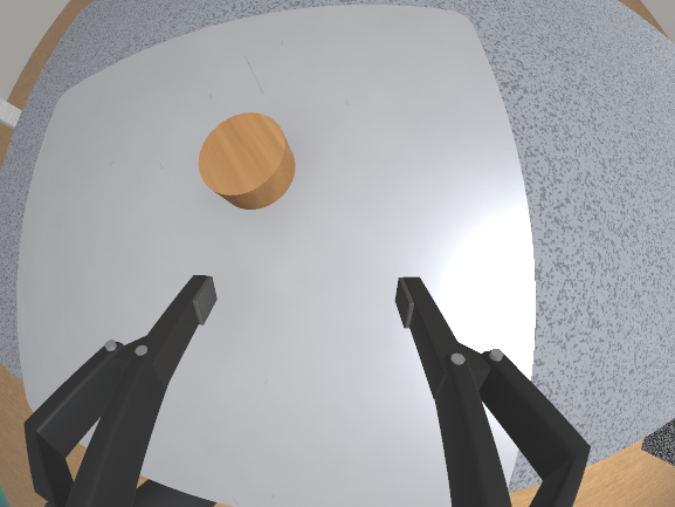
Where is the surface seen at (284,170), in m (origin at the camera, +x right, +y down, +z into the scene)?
(-0.026, -0.041, 0.134)

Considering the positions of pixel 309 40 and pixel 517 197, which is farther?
pixel 309 40

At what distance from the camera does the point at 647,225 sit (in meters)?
0.134

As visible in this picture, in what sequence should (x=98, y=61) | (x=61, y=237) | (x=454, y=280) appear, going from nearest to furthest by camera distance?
(x=454, y=280)
(x=61, y=237)
(x=98, y=61)

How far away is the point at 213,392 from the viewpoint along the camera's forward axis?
13.8 centimetres

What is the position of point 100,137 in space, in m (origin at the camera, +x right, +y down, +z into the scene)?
(-0.200, -0.099, 0.169)

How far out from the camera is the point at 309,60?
6.38 inches

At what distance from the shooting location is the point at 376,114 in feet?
0.503

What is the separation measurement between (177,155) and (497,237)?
20.0cm

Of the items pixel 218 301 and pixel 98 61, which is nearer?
pixel 218 301

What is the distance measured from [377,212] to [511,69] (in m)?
0.162

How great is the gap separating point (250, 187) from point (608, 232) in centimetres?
23.2

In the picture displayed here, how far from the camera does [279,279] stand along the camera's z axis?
14.4cm

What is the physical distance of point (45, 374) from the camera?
0.478 feet

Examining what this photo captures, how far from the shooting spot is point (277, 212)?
0.488 ft

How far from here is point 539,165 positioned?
0.480 ft

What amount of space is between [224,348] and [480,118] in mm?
202

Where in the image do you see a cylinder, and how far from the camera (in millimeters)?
(247, 160), 127 millimeters
